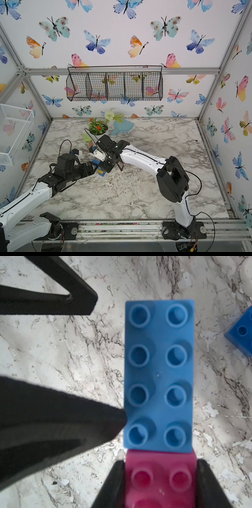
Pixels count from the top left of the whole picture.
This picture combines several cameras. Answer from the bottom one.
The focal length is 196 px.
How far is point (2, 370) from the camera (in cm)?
22.1
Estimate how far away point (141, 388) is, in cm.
8.4
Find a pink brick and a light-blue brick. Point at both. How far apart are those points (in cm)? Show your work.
Pink brick: at (160, 487), depth ≈ 7.9 cm
Light-blue brick: at (159, 373), depth ≈ 8.3 cm
Gap across the image ≈ 4.3 cm
Depth gap = 8.3 - 7.9 = 0.4 cm
Straight-line distance = sqrt(gap across the image^2 + depth gap^2) = sqrt(4.3^2 + 0.4^2) = 4.3 cm
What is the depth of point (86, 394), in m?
0.211
